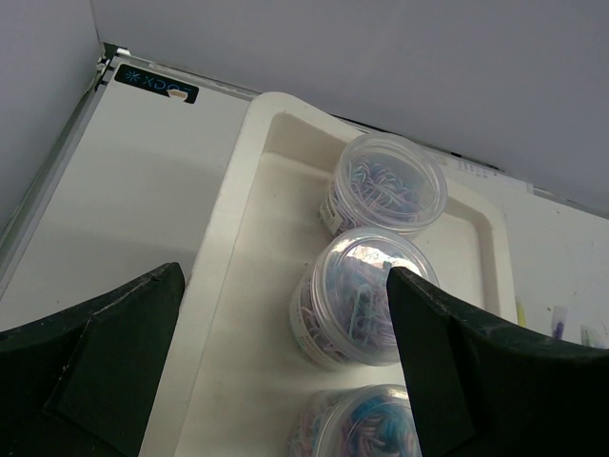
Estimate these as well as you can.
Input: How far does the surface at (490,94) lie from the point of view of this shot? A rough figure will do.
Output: Estimated at 56 cm.
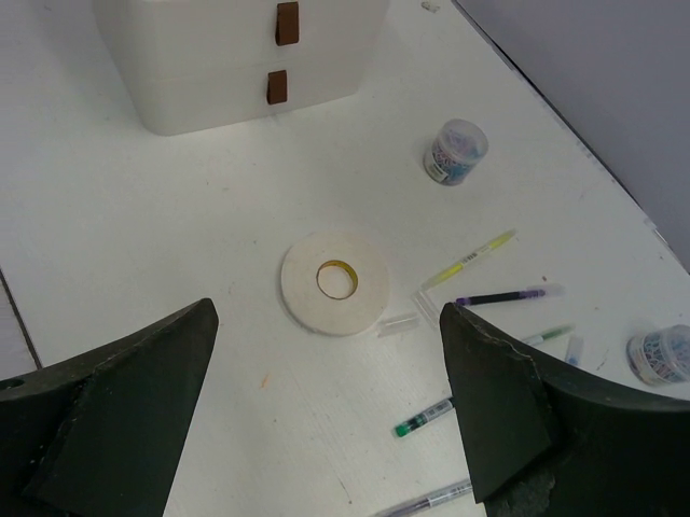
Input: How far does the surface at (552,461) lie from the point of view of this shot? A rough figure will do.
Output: Estimated at 7 cm.
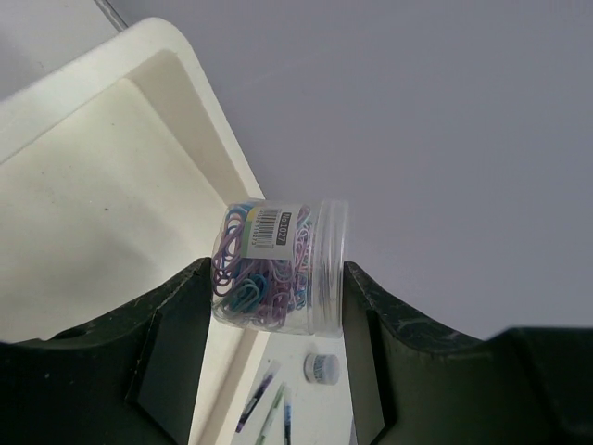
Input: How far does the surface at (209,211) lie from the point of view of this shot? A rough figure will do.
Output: Estimated at 23 cm.
